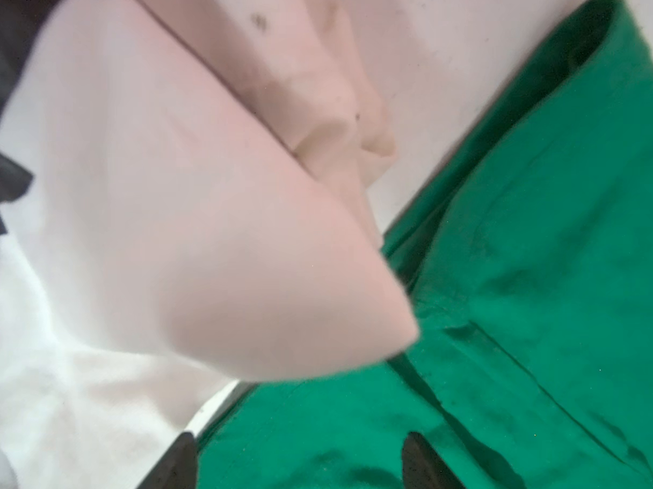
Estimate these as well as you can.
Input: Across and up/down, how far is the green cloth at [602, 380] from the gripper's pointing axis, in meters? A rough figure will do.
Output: 0.14 meters right / 0.04 meters down.
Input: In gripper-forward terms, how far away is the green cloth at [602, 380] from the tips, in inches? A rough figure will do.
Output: 2 inches.
